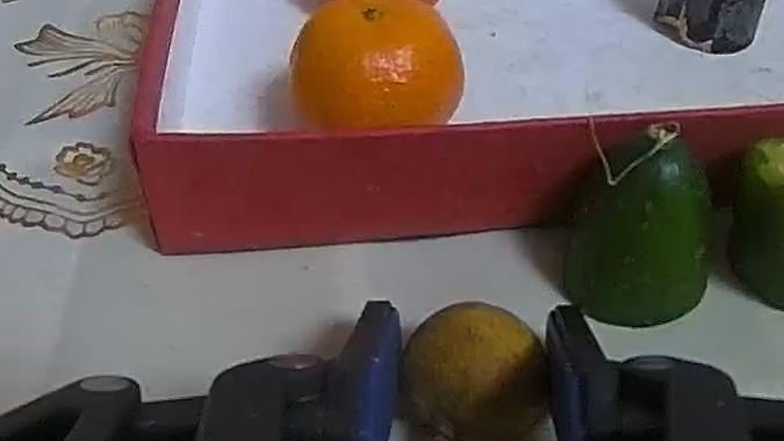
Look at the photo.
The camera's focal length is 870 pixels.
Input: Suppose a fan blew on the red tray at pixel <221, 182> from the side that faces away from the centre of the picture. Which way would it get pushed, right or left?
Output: Right.
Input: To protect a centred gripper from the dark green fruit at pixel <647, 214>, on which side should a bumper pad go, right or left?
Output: Right.
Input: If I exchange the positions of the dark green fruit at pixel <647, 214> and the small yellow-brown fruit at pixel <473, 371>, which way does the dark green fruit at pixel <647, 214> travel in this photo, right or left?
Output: Left.
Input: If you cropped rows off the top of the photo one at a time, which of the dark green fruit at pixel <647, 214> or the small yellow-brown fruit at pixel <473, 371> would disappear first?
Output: The dark green fruit.
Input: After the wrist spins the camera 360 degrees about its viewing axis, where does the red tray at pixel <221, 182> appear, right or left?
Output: Left.
